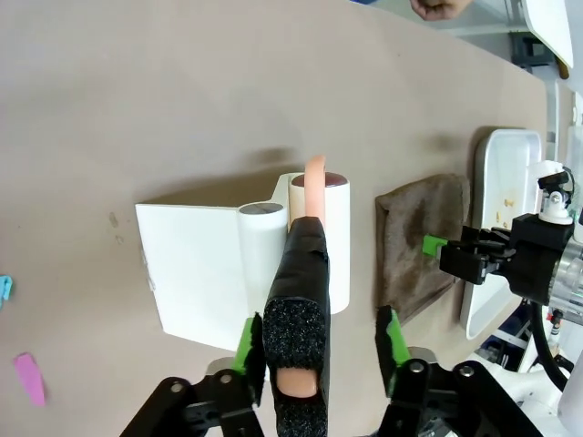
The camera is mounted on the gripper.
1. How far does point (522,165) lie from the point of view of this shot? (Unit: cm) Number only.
54.2
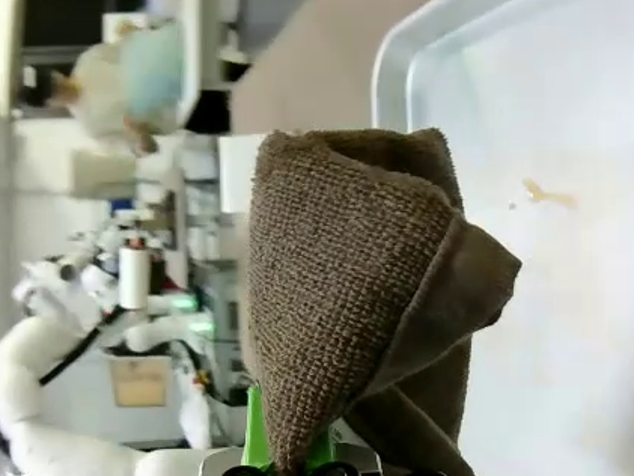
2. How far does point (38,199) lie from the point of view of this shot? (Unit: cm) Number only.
540.2
